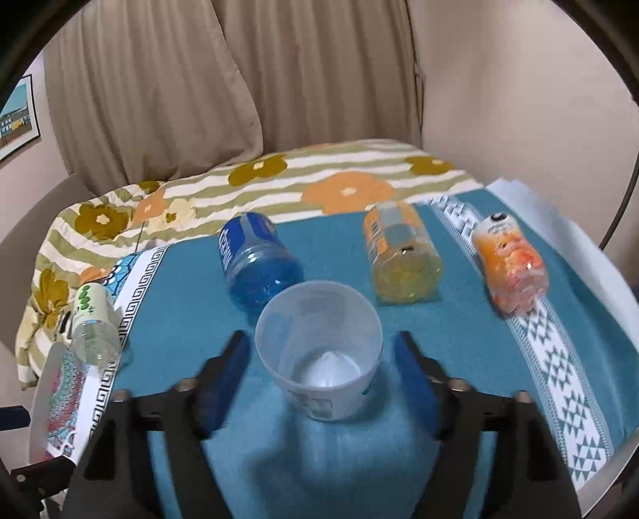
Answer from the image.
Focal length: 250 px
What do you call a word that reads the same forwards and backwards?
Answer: A palindrome.
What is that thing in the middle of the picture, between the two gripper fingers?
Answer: It is an empty translucent plastic cup.
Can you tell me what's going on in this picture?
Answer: A black gripper reaches toward a translucent plastic cup on a cloth-covered surface, with several small bottles around it and a flowered fabric behind.
Depth estimate for the teal tablecloth @ (459,339), please. (Unit: mm)
Answer: About 165 millimeters
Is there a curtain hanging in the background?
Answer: Yes, a brownish one.
